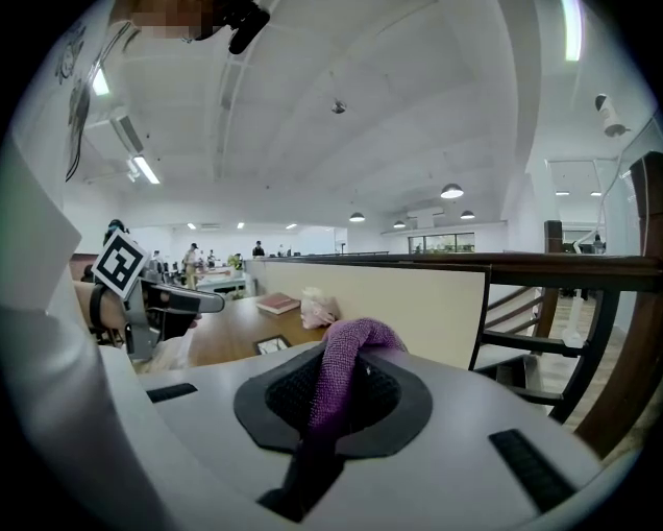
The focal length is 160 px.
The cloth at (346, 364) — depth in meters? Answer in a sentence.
The distance between the lens and the cloth at (346, 364) is 0.08 m.
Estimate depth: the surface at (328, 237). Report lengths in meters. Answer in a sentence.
In camera coordinates, the surface at (328, 237) has a depth of 5.82 m.
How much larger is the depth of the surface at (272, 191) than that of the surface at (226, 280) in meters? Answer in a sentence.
Compared with the surface at (226, 280), the surface at (272, 191) is farther from the lens by 2.54 m.
